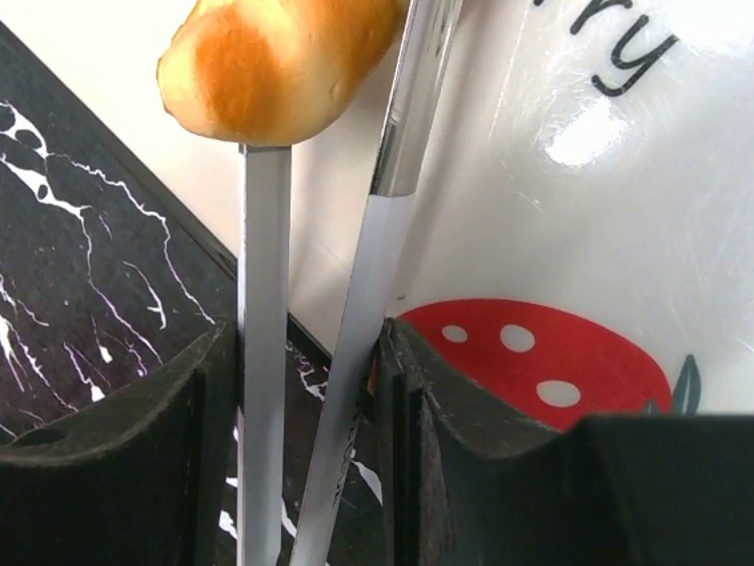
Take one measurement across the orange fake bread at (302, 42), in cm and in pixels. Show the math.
Actual span ≈ 4.3 cm
Edge pixels: (171, 42), (392, 42)
Span in pixels = 392 − 171 = 221 px
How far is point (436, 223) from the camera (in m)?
0.144
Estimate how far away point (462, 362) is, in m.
0.150
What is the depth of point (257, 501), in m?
0.162
